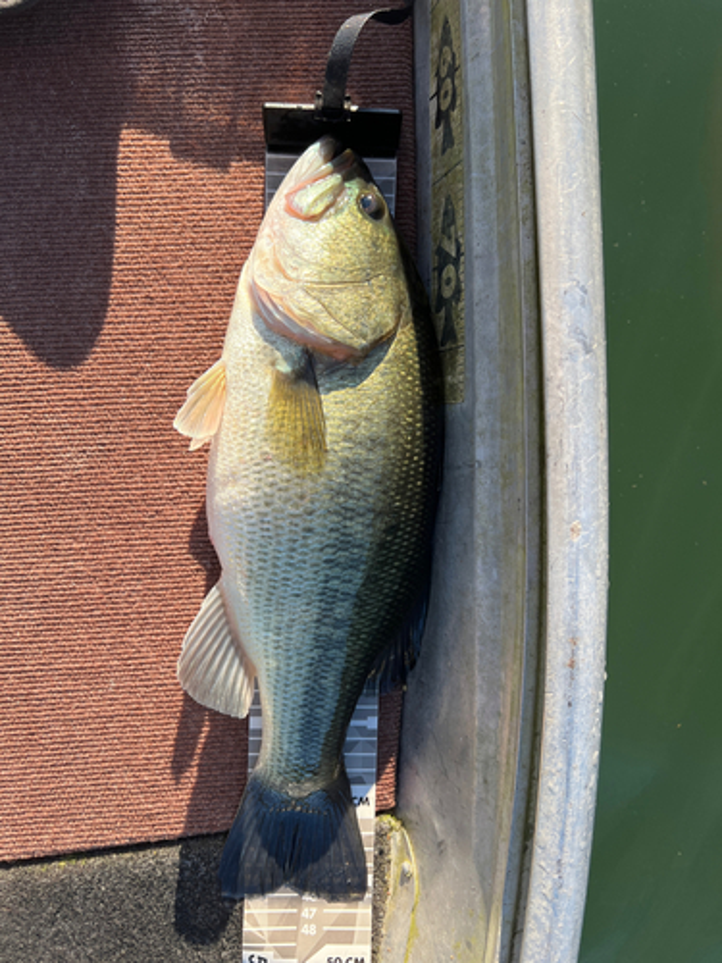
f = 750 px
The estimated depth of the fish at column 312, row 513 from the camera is 0.443 meters.
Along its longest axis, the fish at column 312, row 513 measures 0.450 meters.
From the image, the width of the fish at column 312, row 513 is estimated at 0.137 meters.
